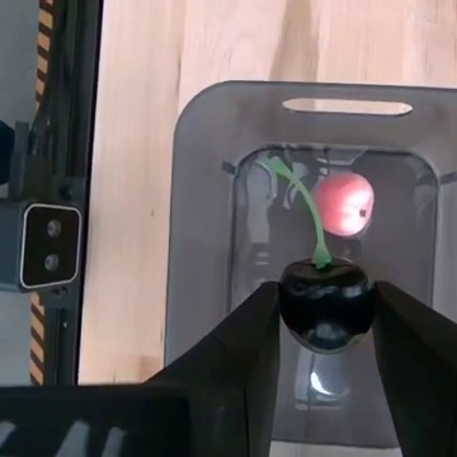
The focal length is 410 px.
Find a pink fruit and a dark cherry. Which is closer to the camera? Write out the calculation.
Pink fruit: at (344, 203), depth ≈ 21.1 cm
Dark cherry: at (326, 304), depth ≈ 9.8 cm
Depths: 9.8 < 21.1
Closer: dark cherry
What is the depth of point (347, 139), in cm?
23.0
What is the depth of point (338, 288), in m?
0.098
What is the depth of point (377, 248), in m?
0.240
